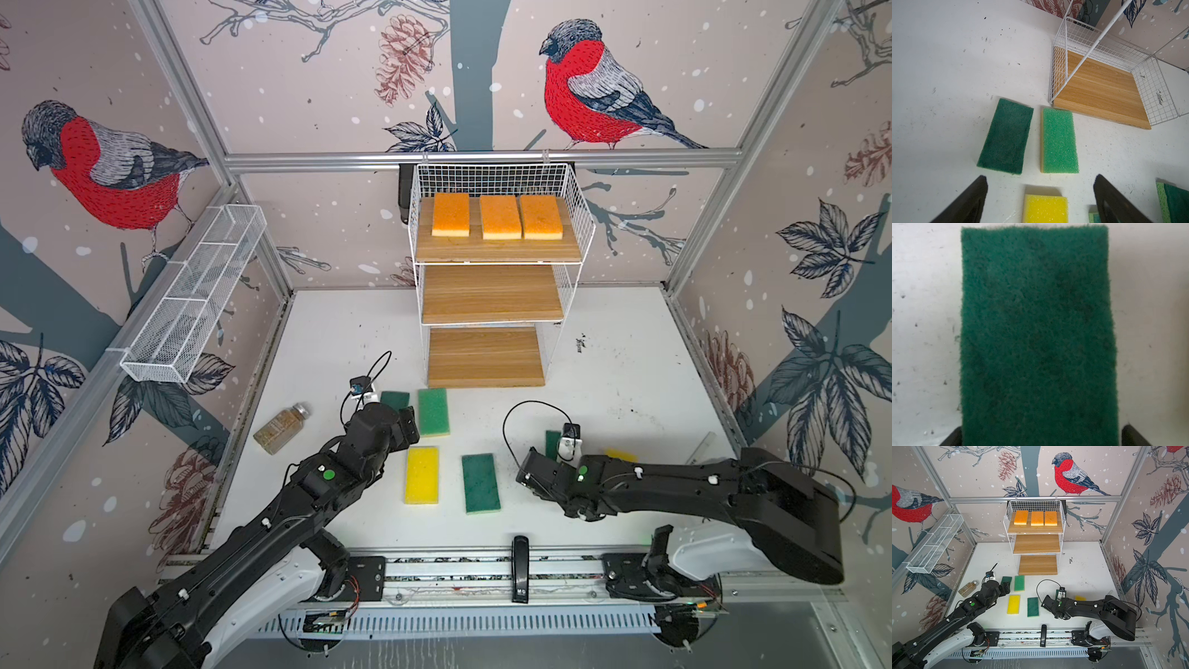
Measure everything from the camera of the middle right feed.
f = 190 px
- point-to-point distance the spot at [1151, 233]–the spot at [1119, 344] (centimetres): 6.5
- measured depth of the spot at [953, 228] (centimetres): 10.5
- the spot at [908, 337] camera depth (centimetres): 10.3
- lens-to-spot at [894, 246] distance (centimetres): 10.4
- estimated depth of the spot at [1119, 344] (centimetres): 10.4
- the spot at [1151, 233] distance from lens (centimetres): 10.7
